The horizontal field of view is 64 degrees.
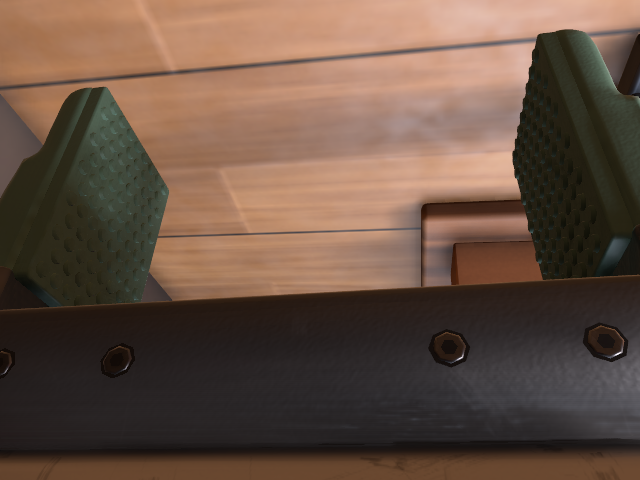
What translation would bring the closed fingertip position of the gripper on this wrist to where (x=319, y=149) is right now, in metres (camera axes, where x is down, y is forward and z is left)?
(-0.074, 0.457, 0.001)

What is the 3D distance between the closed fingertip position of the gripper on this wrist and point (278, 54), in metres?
0.39

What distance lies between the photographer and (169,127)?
1.882 feet

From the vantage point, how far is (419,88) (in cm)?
50.5

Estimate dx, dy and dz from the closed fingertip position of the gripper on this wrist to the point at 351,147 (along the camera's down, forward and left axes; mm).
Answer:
(-75, 451, -35)

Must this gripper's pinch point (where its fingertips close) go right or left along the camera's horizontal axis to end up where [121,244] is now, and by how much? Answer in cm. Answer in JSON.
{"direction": "left", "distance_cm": 4.7}

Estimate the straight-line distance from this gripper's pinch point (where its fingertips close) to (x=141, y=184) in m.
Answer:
0.05

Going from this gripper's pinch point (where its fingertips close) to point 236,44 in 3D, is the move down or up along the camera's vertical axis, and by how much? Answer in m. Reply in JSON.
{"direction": "up", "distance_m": 0.153}

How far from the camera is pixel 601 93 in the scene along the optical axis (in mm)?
92

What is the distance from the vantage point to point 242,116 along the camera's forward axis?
55.2 cm

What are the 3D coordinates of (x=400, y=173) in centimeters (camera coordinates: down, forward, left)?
(-7.8, 60.9, -9.5)

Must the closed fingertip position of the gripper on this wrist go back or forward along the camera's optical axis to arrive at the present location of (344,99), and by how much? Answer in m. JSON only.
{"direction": "forward", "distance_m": 0.395}

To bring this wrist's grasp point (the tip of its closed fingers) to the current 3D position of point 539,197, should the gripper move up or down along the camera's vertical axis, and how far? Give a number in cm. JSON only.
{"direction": "down", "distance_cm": 1.9}

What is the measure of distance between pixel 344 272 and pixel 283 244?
0.377 ft

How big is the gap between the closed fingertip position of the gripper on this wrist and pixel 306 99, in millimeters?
415

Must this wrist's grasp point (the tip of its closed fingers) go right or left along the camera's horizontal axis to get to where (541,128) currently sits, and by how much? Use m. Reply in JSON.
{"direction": "right", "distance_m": 0.046}

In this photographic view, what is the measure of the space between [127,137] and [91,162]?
0.02 meters

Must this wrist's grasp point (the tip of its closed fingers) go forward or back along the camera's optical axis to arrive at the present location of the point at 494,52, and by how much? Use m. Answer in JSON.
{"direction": "forward", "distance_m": 0.338}

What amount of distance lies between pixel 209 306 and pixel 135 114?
54.3 centimetres

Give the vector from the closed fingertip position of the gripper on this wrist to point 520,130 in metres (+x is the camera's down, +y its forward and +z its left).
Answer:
(0.002, -0.005, -0.047)
